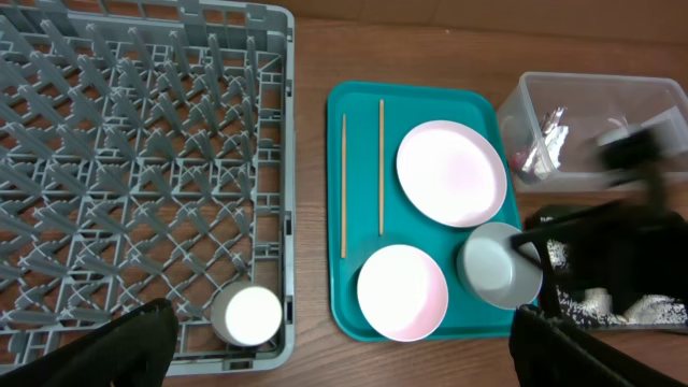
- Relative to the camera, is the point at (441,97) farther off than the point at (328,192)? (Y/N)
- Y
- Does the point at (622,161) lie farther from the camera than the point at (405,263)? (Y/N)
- N
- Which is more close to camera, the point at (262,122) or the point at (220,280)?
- That would be the point at (220,280).
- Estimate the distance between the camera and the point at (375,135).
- It's 0.575 m away.
